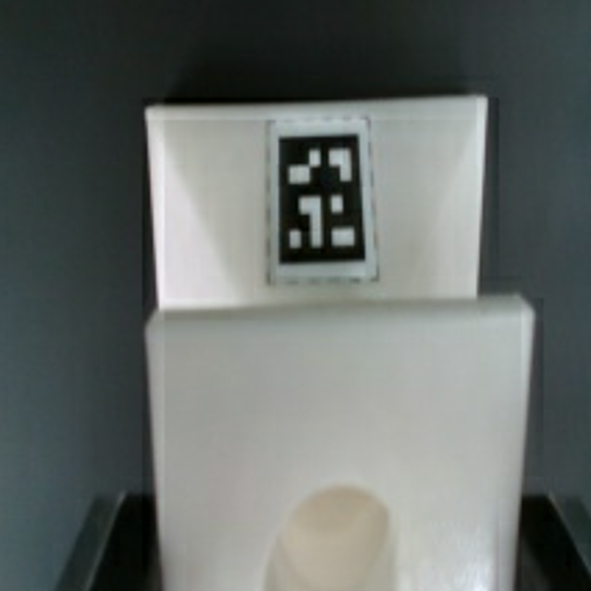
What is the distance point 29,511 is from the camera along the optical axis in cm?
14.1

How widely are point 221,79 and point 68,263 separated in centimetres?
5.4

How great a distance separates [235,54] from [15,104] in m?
0.061

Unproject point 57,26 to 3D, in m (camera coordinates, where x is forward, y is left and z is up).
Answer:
(0.121, 0.064, 0.041)

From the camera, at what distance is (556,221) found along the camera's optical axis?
12.8 centimetres

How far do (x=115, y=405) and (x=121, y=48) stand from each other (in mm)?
59

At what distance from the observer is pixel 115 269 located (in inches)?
5.13

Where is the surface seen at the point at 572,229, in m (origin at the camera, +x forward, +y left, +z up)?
(0.128, -0.081, 0.011)

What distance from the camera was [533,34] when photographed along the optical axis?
4.75 inches

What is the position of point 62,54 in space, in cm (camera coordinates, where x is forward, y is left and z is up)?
(12.2, 6.3, 3.7)

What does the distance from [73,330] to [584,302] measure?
0.501 feet

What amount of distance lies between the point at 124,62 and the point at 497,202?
0.355ft

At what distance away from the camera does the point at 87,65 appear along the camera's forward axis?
12.2cm

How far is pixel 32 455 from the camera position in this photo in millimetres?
138

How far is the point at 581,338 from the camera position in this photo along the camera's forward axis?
5.24 inches

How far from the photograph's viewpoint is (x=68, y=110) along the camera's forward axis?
12.4 centimetres

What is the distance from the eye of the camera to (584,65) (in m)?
0.121

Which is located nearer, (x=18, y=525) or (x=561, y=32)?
(x=561, y=32)

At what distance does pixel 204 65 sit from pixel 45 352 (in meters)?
0.068
